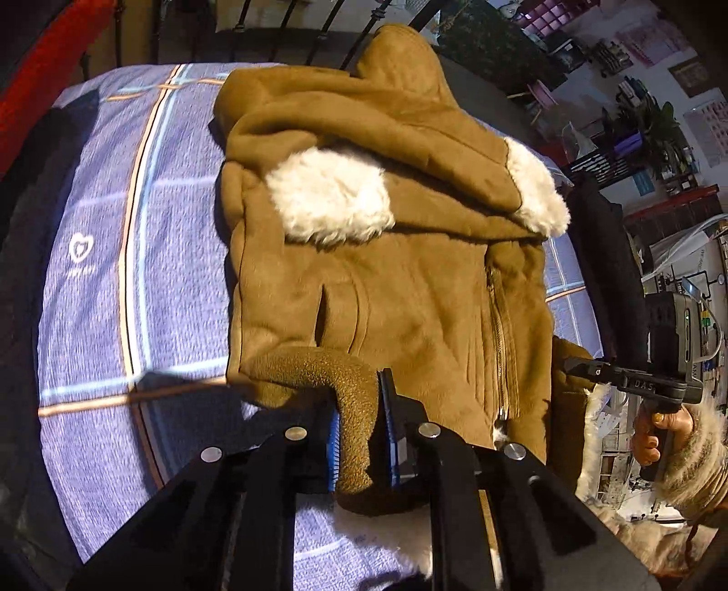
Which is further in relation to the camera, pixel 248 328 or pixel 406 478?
pixel 248 328

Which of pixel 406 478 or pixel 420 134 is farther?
pixel 420 134

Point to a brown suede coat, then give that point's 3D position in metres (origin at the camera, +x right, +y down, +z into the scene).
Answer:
[410, 282], at (0.042, -0.020, 0.248)

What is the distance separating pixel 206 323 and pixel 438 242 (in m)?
0.23

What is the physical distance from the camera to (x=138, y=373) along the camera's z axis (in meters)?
0.16

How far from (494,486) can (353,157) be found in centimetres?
24.2

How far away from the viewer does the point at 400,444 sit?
0.08 meters

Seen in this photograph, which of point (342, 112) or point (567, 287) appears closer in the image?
point (342, 112)

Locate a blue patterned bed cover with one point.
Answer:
(114, 296)

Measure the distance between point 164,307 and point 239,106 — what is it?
0.630 feet

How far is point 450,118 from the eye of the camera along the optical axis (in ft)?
0.90

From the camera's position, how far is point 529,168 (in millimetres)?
316

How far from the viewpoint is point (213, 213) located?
21.1 cm

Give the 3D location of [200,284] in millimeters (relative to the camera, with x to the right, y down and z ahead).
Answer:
(-129, -16, 195)

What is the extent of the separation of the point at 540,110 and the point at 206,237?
340.0cm

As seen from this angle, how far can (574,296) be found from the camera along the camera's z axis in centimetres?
45.2

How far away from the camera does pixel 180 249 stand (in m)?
0.20

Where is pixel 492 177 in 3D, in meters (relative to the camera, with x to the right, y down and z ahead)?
(0.158, -0.154, 0.290)

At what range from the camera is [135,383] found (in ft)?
0.51
